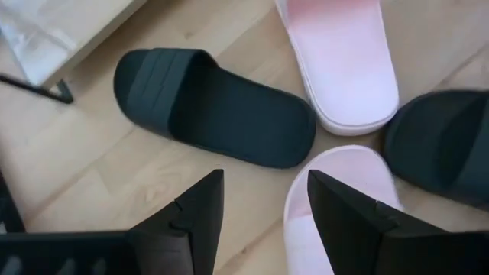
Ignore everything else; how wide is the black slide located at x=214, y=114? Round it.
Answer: 9 cm.
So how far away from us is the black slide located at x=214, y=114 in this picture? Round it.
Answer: 26 cm.
